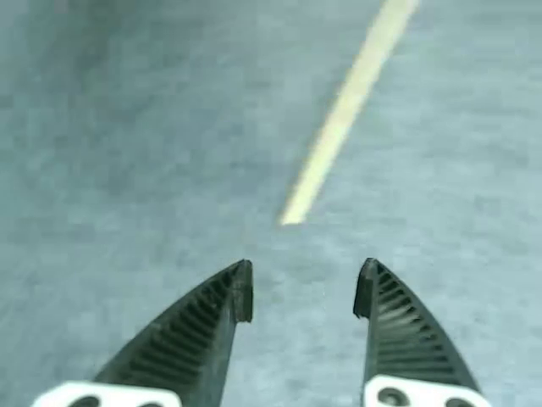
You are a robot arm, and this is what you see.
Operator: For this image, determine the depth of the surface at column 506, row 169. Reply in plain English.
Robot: The camera is separated from the surface at column 506, row 169 by 0.189 m.
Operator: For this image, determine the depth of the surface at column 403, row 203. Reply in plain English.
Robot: The camera is separated from the surface at column 403, row 203 by 0.182 m.
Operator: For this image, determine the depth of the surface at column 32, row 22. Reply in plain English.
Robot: The camera is separated from the surface at column 32, row 22 by 0.161 m.
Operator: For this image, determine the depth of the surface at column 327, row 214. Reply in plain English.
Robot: The camera is separated from the surface at column 327, row 214 by 0.178 m.
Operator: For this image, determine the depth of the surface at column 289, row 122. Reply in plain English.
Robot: The camera is separated from the surface at column 289, row 122 by 0.174 m.
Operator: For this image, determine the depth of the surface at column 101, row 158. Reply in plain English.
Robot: The camera is separated from the surface at column 101, row 158 by 0.165 m.
